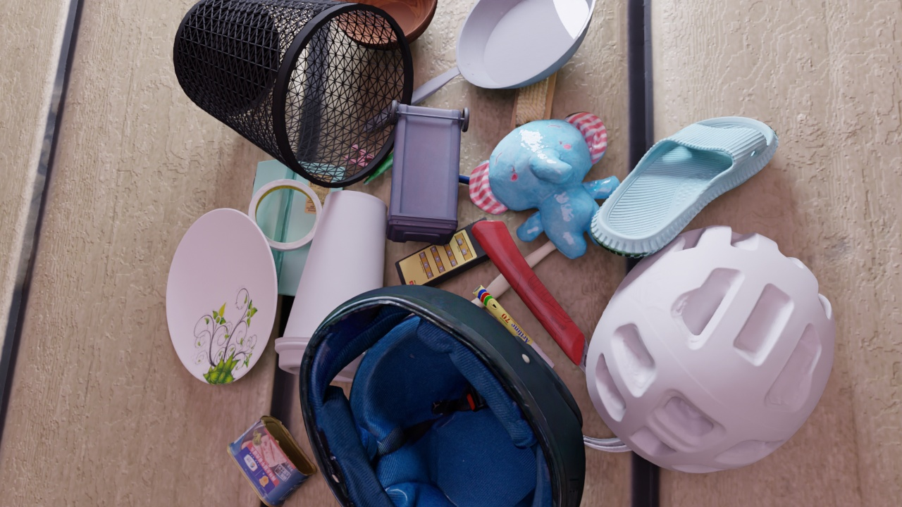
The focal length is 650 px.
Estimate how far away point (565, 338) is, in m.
0.732
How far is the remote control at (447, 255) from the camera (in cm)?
82.1
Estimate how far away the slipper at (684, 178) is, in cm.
72.7
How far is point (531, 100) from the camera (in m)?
0.824
